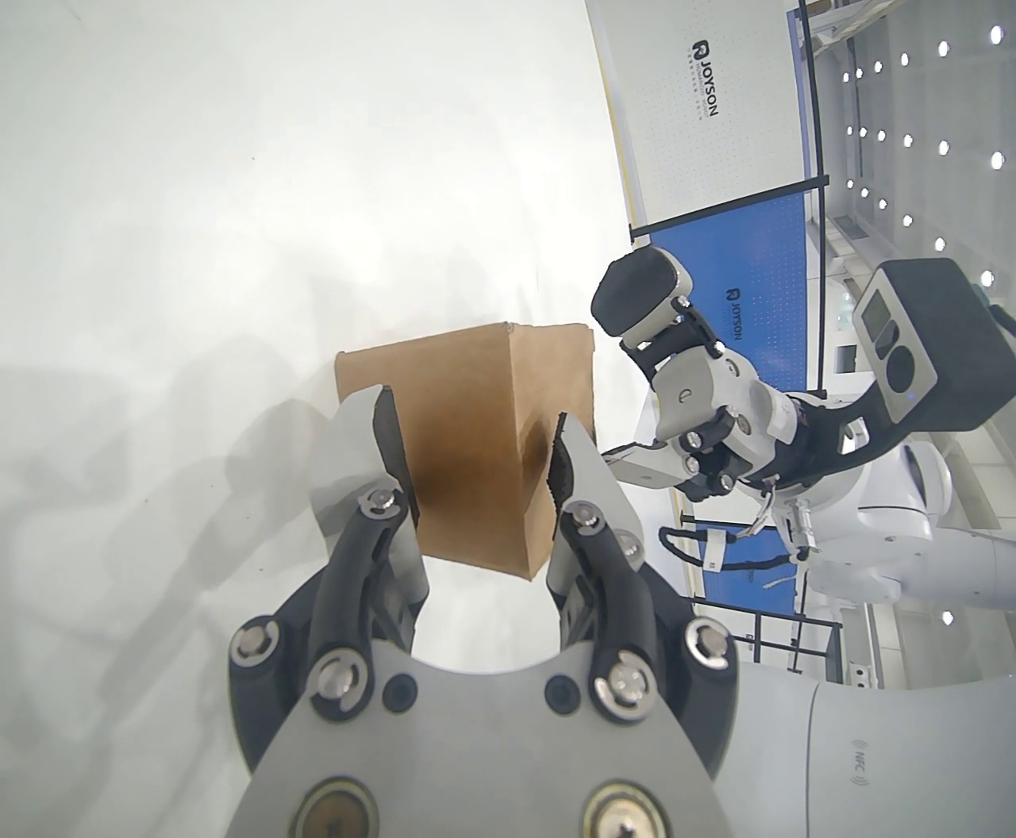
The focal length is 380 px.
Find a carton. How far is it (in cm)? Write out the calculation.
Position in the image: (469, 413)
Edges: (464, 329), (464, 563)
Size in pixels = 563 - 329 = 234 px
Physical size: about 7.8 cm
Distance = focal length * physical size / size in pixels = 380 * 7.8 / 234 = 12.7 cm
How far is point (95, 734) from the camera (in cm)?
9.0
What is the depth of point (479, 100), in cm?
24.1
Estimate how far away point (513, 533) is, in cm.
12.1
